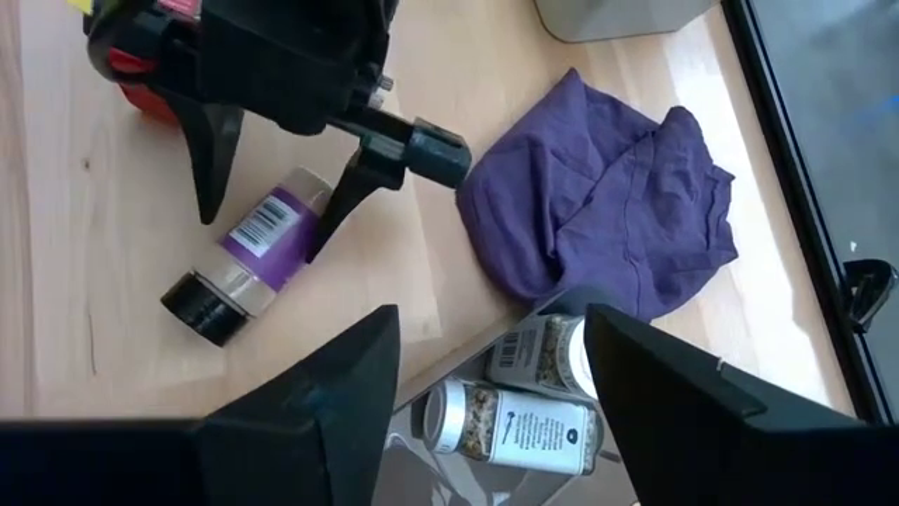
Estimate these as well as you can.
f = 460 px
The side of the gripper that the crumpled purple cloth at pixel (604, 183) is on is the right.
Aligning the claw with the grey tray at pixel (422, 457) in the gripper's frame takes 2.8 centimeters left and 17.7 centimeters down.
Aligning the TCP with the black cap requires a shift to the left.
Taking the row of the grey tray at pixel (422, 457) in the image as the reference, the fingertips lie above it.
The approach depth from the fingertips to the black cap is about 12.3 centimeters.
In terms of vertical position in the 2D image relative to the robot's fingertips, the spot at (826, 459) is further down.
